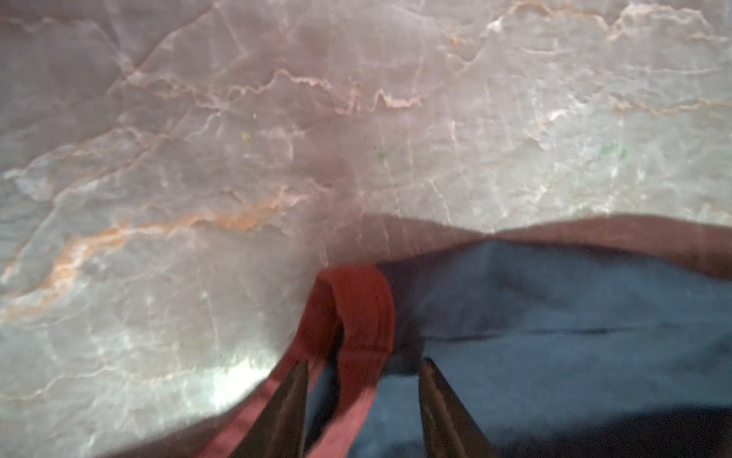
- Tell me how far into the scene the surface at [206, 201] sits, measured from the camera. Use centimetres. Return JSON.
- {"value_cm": 9.0}
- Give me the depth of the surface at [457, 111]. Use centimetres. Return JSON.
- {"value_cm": 9.4}
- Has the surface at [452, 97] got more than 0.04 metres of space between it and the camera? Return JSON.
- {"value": true}
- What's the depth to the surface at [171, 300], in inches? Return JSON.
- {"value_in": 3.7}
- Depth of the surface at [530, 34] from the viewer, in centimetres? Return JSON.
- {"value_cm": 9.3}
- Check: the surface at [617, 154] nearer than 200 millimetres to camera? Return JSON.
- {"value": true}
